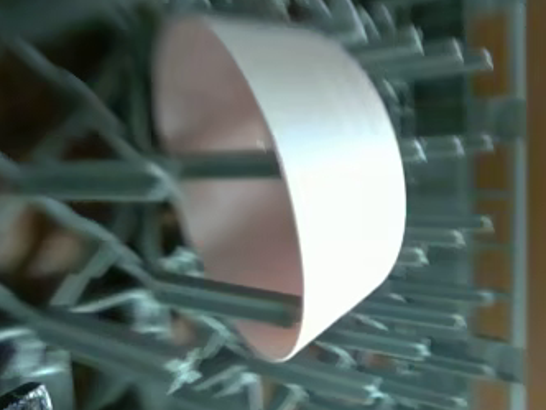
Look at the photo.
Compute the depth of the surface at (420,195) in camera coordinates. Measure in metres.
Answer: 0.403 metres or so.
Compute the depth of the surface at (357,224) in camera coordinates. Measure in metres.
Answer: 0.153 metres or so.
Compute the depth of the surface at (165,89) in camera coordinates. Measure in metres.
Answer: 0.220 metres or so.
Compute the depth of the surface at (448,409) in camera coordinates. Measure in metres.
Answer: 0.411 metres or so.
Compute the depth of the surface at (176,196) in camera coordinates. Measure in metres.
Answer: 0.240 metres or so.
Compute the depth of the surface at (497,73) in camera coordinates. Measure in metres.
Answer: 0.392 metres or so.
